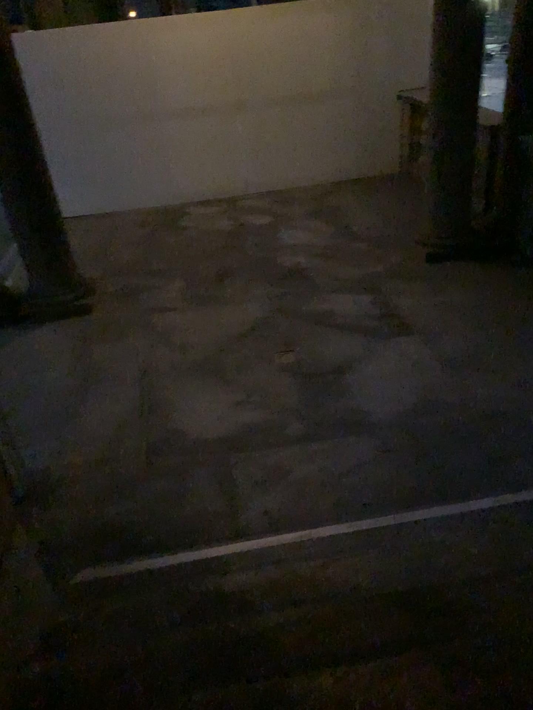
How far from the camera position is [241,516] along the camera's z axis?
115 inches

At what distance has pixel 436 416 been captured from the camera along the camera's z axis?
346 cm

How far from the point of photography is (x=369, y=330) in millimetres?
4398

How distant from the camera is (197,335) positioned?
180 inches

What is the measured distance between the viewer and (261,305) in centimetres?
493

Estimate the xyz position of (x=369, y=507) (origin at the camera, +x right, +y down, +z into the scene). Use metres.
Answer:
(0.50, 0.77, 2.84)

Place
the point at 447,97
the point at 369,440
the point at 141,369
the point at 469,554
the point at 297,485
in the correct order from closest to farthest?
1. the point at 469,554
2. the point at 297,485
3. the point at 369,440
4. the point at 141,369
5. the point at 447,97

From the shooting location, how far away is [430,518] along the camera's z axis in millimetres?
2545

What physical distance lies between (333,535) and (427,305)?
8.49 ft

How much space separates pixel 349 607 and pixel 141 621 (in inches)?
29.3

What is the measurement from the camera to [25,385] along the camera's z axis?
4133 mm

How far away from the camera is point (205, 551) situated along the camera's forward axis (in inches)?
97.4

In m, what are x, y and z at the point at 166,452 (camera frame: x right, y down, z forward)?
(-0.57, 0.61, 3.42)

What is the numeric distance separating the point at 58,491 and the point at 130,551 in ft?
2.32

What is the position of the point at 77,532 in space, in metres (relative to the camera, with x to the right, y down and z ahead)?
(-0.93, 0.92, 2.93)

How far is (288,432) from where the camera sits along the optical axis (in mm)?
3465

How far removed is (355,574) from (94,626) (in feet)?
3.11

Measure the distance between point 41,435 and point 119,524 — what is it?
0.99 meters

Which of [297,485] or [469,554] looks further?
[297,485]

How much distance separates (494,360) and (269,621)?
8.64 ft

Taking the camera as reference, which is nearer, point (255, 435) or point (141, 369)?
point (255, 435)

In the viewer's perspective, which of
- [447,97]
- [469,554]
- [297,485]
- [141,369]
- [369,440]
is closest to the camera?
[469,554]
